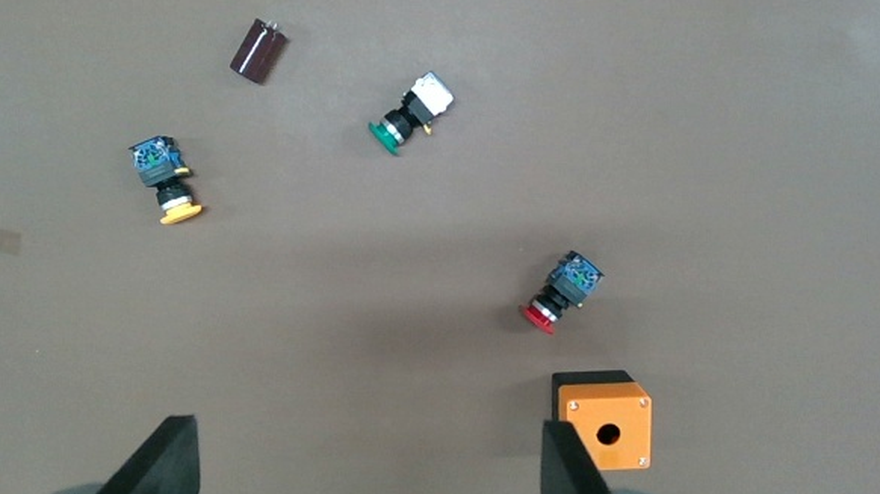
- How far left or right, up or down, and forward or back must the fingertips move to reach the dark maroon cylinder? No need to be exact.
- 12cm left; 17cm up; 38cm forward.
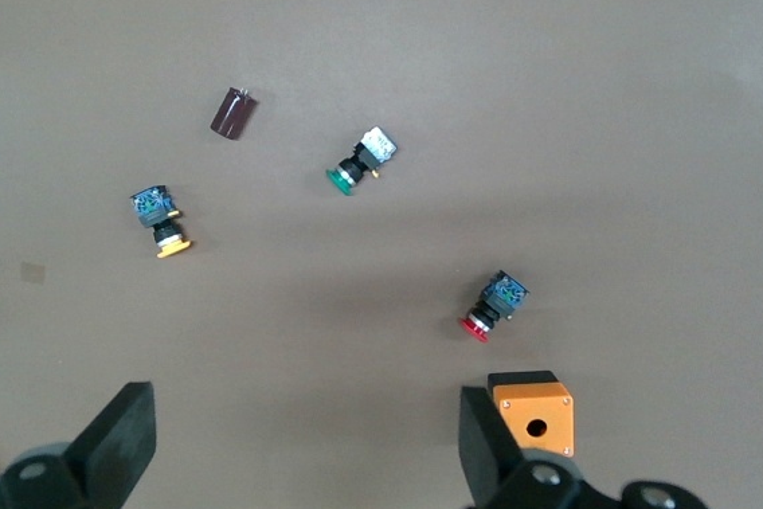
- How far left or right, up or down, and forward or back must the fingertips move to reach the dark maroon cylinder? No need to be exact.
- 11cm left; 11cm up; 42cm forward.
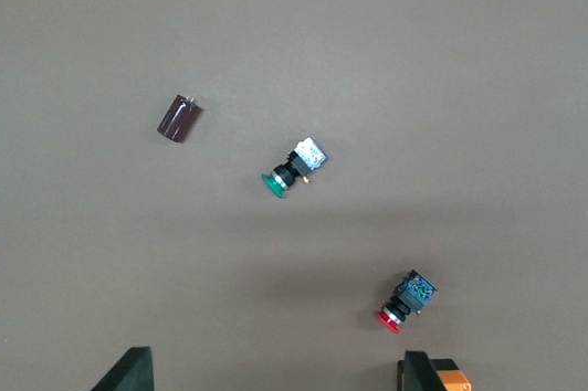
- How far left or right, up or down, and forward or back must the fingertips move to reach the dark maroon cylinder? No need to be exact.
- 14cm left; 13cm up; 36cm forward.
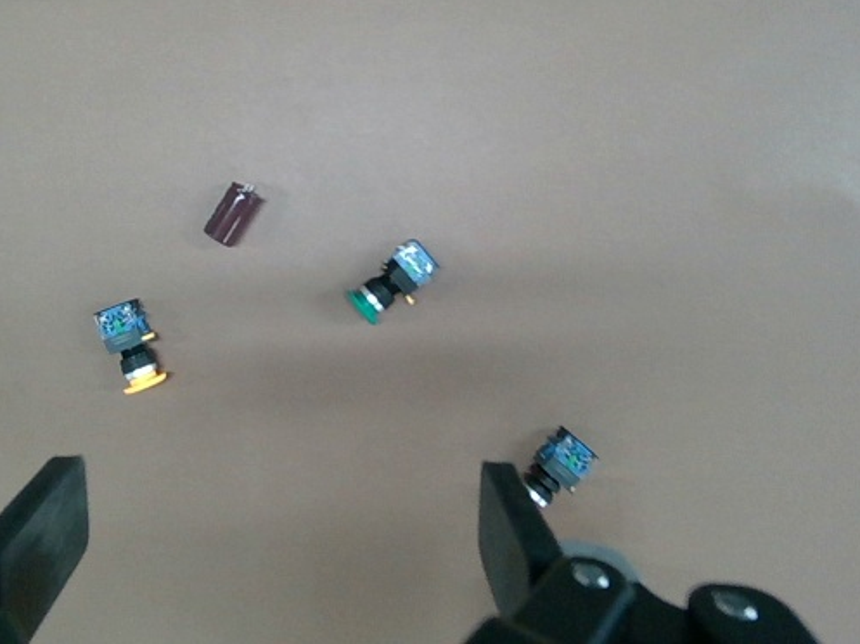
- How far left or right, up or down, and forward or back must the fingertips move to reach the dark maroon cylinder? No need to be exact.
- 7cm left; 3cm up; 42cm forward.
